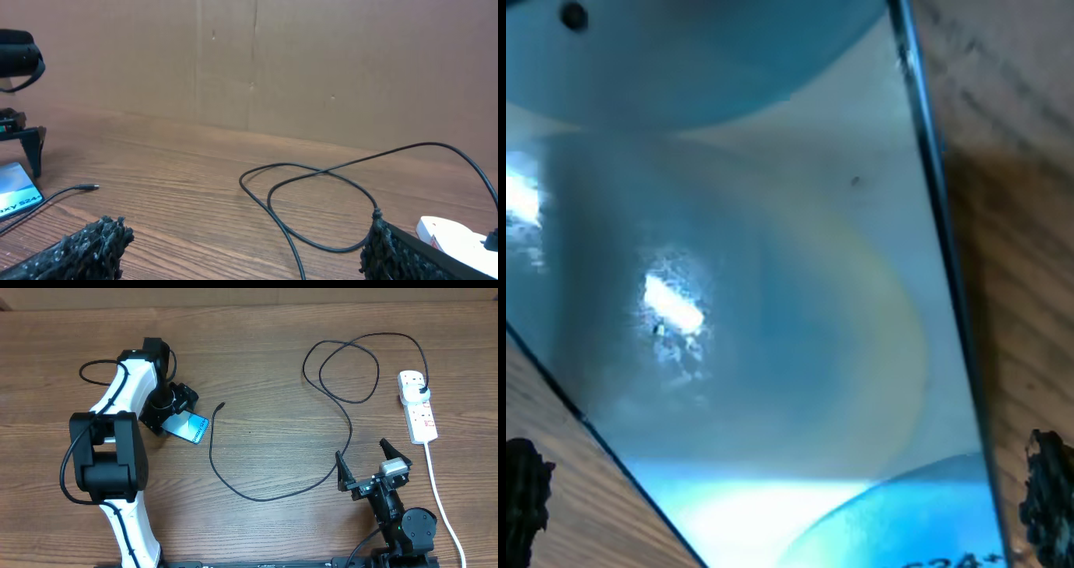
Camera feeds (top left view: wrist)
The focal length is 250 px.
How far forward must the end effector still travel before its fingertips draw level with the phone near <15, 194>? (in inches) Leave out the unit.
9.1
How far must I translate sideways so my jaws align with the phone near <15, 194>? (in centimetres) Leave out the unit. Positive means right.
-34.7
